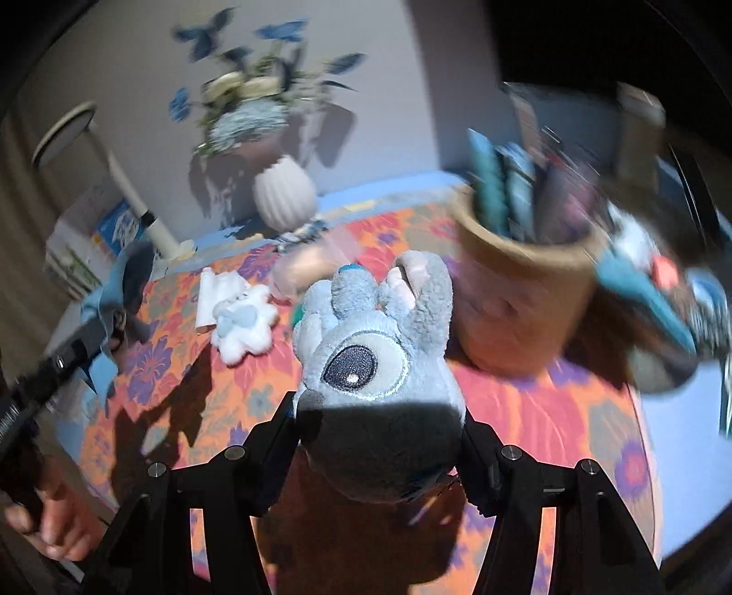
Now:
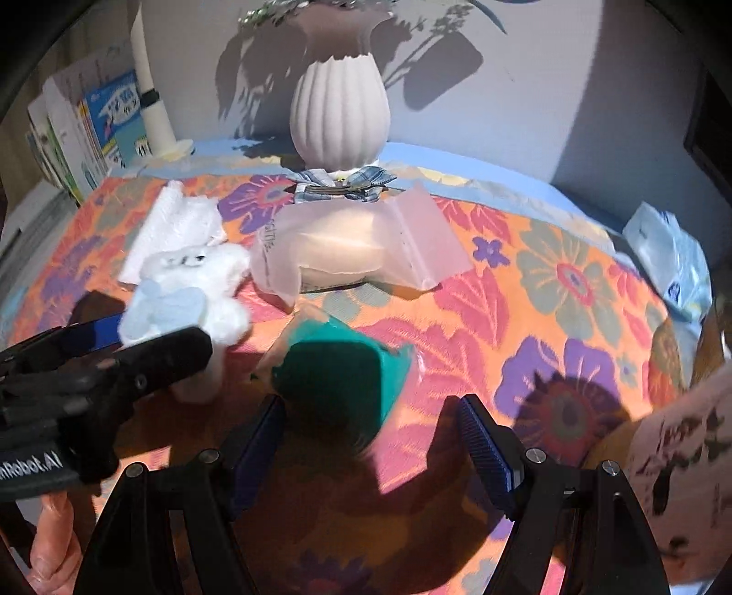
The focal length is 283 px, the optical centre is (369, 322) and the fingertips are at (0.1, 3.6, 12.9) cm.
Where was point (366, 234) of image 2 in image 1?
[319, 257]
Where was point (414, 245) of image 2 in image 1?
[342, 254]
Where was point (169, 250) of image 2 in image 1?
[225, 299]
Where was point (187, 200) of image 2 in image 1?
[217, 277]
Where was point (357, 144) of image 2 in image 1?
[301, 211]
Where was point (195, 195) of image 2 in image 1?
[219, 273]
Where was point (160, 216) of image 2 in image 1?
[207, 289]
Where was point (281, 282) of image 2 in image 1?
[287, 291]
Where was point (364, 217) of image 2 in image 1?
[316, 249]
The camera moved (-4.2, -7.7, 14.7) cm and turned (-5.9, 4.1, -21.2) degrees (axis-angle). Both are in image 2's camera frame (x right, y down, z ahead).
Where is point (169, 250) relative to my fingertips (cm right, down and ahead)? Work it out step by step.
Same point in image 1: (225, 299)
Lens distortion: too large to triangulate
Depth ≈ 16.1 cm
Right of the camera ≈ -14.5 cm
Down from the camera ≈ -5.3 cm
From the fingertips = (right, down, depth) − fingertips = (-14.5, -5.3, 16.1) − (0.1, 3.6, 12.9) = (-14.6, -8.9, 3.2) cm
Between the fingers? no
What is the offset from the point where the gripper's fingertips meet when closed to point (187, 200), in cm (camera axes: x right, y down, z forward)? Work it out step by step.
Same point in image 1: (217, 277)
Lens distortion: too large to triangulate
Depth ≈ 18.4 cm
Right of the camera ≈ -15.2 cm
Down from the camera ≈ -10.2 cm
From the fingertips = (right, down, depth) − fingertips = (-15.2, -10.2, 18.4) − (0.1, 3.6, 12.9) = (-15.3, -13.8, 5.5) cm
Between the fingers? no
